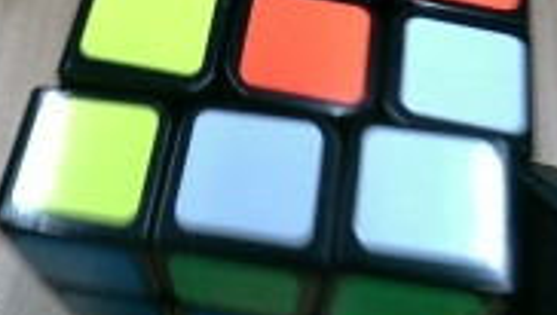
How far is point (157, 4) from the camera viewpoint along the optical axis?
0.076m

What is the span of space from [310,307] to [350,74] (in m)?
0.026

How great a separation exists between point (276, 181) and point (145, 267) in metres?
0.017

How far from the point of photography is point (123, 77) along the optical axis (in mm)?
71

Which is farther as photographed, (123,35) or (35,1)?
(35,1)

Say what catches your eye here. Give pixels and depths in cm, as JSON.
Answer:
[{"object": "cube", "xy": [270, 154], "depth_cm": 6.9}]

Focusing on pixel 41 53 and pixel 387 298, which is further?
pixel 41 53

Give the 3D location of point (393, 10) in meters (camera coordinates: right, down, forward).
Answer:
(0.013, -0.017, 0.081)

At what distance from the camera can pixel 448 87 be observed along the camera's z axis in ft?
0.251

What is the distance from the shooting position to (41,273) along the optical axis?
0.250 ft

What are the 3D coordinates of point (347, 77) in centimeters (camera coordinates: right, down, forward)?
(0.7, -0.9, 7.5)

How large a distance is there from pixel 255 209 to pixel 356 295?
0.014 metres

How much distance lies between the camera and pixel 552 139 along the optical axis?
0.150 meters

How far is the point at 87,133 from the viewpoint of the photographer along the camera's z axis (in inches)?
2.70

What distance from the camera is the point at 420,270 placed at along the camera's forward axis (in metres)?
0.066

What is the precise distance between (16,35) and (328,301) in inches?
4.39

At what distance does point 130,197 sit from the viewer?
6.6 centimetres
